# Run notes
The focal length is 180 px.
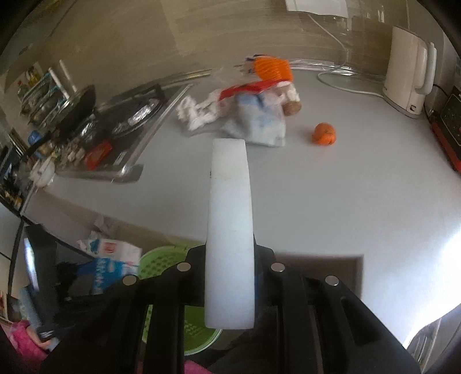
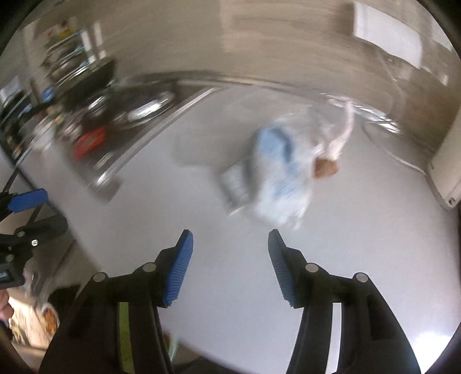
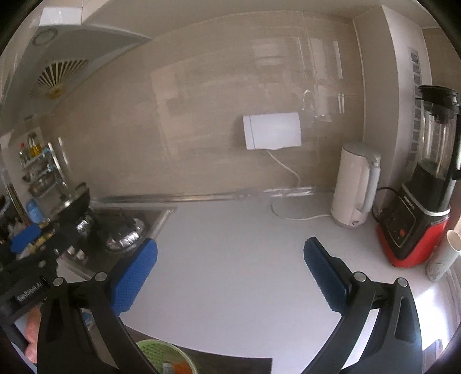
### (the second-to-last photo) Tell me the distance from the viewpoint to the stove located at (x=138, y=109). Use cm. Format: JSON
{"estimate_cm": 37.0}

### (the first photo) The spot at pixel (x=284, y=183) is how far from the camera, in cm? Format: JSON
{"estimate_cm": 24.0}

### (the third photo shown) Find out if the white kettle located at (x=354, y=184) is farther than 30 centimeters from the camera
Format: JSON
{"estimate": true}

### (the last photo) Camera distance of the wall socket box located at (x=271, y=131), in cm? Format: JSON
{"estimate_cm": 53.6}

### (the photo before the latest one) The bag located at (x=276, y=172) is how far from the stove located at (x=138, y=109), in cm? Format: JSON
{"estimate_cm": 37.8}

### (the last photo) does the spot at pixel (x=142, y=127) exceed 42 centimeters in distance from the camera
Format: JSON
{"estimate": true}

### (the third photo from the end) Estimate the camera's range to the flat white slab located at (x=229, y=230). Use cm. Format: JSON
{"estimate_cm": 8.4}

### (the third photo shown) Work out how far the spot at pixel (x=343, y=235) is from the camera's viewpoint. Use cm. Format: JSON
{"estimate_cm": 46.0}

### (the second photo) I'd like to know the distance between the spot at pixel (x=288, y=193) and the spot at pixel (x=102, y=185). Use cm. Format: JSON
{"estimate_cm": 30.2}

